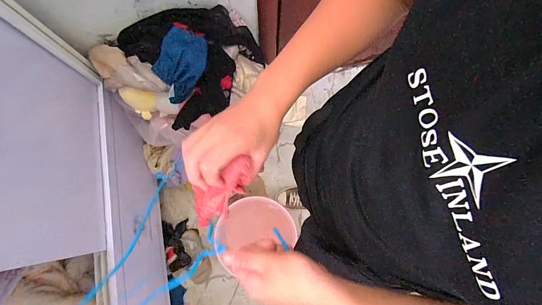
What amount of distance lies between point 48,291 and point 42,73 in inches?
26.92

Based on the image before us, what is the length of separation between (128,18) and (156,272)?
1010mm

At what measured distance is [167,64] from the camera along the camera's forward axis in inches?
32.37

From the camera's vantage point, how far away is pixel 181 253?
4.294ft

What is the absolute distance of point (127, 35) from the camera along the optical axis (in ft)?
2.972

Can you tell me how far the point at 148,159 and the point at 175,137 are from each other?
0.232m

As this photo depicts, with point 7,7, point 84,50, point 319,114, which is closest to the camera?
point 319,114

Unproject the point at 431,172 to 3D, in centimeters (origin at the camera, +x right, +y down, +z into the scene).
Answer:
(12.8, 1.6, 22.5)

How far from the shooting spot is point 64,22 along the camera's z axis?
81.6 cm

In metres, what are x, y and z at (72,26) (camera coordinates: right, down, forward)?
(-0.593, -0.377, 0.840)

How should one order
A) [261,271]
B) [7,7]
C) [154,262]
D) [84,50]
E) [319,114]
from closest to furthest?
[261,271] → [319,114] → [7,7] → [84,50] → [154,262]

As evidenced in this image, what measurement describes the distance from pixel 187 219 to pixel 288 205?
48.8 centimetres

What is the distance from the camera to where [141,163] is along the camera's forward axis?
3.935ft

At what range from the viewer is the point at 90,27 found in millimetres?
863

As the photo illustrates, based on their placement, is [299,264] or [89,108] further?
[89,108]

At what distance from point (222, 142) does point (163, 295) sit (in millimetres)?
1133

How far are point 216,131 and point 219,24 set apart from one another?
26.28 inches

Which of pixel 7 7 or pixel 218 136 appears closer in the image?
pixel 218 136

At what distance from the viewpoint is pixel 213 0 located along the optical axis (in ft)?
2.924

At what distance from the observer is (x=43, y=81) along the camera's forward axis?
2.710 feet

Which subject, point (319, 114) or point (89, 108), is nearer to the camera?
point (319, 114)

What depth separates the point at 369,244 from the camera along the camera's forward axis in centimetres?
39.6

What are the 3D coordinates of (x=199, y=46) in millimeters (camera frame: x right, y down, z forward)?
(-217, -319, 848)
